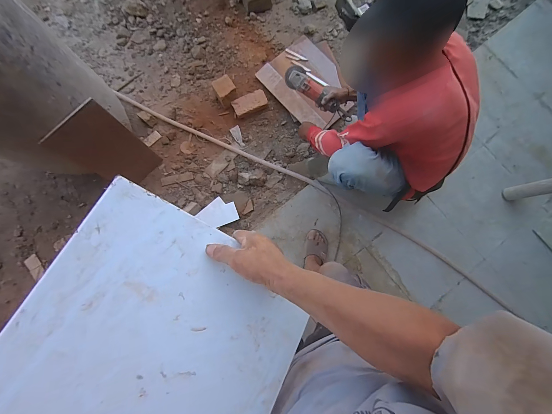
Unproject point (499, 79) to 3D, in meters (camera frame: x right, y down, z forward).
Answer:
(1.211, -0.688, 1.373)

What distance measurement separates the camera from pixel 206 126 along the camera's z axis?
1407 millimetres

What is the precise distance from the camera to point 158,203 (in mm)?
359

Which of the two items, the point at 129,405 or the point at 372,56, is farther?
the point at 372,56

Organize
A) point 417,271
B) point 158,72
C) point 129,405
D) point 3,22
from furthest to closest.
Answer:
point 158,72 > point 417,271 > point 3,22 > point 129,405

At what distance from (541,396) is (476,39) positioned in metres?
2.04

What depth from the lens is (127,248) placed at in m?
0.34

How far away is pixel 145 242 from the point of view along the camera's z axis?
1.145 ft

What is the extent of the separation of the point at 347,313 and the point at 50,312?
35.1cm

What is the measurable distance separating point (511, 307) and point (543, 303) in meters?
0.17

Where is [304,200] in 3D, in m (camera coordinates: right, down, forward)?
(0.140, -0.033, 1.237)

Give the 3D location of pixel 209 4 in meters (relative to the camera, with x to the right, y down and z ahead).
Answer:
(-0.389, -1.179, 1.476)

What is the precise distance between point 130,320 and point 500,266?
1571 millimetres

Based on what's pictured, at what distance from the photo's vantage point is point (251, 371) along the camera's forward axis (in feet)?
1.29

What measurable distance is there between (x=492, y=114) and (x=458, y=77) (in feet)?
3.03

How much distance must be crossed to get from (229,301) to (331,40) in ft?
5.47

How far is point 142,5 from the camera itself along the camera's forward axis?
1481mm

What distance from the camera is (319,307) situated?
0.31m

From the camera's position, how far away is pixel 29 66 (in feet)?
2.35

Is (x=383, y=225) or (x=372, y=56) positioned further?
(x=383, y=225)

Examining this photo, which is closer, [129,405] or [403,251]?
[129,405]

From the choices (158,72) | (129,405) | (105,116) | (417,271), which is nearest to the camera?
(129,405)

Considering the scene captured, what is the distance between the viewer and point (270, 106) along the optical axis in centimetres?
144.0
